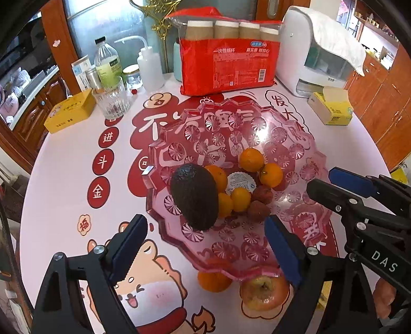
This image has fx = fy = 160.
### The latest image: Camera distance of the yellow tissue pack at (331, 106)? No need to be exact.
Somewhere near 330 mm.

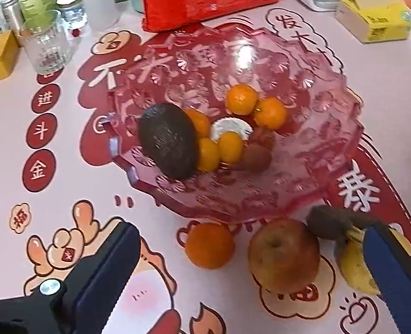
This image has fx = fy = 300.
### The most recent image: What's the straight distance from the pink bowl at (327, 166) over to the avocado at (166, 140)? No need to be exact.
Straight line: 155 mm.

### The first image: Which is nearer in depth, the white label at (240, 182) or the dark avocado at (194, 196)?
The nearer one is the dark avocado.

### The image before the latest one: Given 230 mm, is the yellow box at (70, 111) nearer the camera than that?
no

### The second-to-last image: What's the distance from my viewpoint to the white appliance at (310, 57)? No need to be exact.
It's about 288 mm away.

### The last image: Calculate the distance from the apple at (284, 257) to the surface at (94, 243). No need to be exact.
Approximately 195 mm.

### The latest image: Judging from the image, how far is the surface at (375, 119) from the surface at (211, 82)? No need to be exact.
I get 241 mm.

